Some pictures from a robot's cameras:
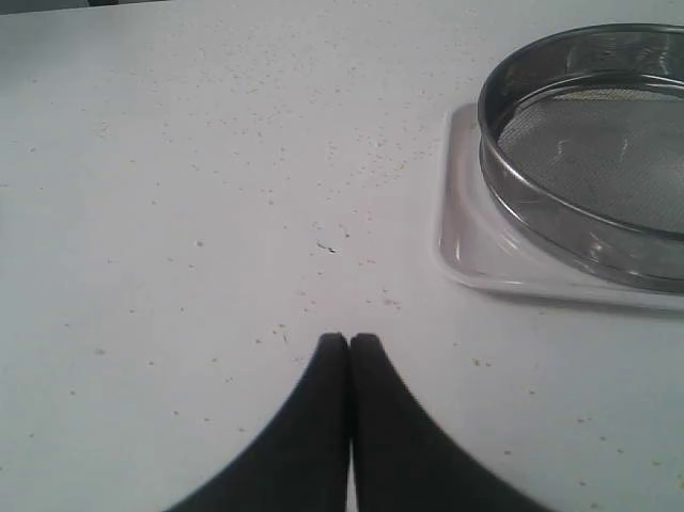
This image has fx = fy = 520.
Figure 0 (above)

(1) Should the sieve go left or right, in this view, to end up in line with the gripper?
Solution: left
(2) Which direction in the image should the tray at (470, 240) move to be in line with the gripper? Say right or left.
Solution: left
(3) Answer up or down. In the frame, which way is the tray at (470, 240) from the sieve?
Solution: down
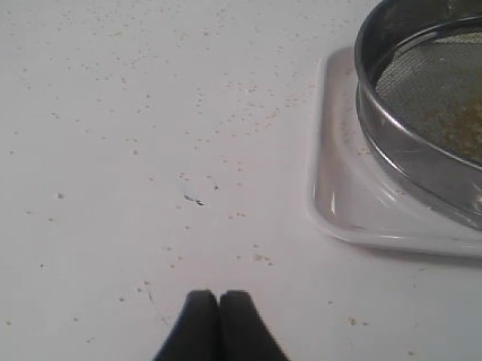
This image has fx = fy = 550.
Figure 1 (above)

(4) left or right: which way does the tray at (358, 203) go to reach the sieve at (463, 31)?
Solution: right
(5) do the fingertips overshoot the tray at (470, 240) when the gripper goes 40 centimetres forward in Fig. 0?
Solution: yes
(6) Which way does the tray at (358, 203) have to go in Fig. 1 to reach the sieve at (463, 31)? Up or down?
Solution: up
